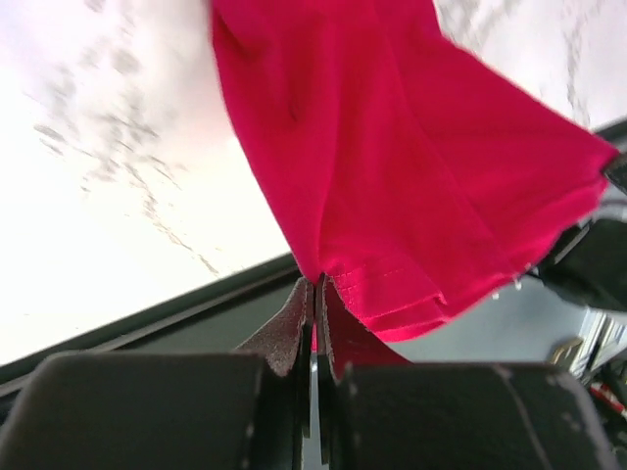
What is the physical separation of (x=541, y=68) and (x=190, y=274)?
0.38 m

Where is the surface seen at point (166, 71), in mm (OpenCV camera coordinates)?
(-92, -99, 228)

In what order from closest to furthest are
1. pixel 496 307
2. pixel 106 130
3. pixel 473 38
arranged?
pixel 106 130
pixel 473 38
pixel 496 307

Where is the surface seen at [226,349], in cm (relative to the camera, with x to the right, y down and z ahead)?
(-8.4, 10.2, 34.9)

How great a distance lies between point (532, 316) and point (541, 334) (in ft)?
0.25

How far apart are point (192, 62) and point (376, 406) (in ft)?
0.81

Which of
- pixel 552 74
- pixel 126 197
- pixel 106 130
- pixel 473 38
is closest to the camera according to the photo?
pixel 106 130

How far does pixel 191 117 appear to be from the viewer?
0.25 m

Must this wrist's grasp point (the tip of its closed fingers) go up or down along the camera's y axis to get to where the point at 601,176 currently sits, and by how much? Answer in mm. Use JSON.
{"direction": "up", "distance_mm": 47}

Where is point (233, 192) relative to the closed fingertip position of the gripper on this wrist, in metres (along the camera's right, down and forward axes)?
(-0.061, -0.051, 0.135)

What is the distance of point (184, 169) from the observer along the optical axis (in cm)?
26.0

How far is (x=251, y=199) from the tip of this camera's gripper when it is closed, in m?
0.16

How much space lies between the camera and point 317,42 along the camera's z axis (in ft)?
0.75

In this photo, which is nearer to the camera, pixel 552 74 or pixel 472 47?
pixel 472 47

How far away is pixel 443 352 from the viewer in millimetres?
535

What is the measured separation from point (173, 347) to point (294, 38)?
0.26m

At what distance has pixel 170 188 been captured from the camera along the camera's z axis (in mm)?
262

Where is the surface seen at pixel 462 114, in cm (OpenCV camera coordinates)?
(7.6, -6.5, 20.2)

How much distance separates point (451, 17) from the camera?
11.73 inches

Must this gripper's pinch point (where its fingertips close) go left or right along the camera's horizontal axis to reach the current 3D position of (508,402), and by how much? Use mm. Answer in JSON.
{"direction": "right", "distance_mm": 17}

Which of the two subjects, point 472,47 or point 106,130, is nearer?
point 106,130

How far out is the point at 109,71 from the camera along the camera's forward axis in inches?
8.48

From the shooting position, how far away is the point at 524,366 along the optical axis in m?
0.03

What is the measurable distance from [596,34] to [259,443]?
19.59 inches

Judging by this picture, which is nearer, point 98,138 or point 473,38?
point 98,138

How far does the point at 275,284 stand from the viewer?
0.34 meters

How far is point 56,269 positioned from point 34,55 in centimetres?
13.1
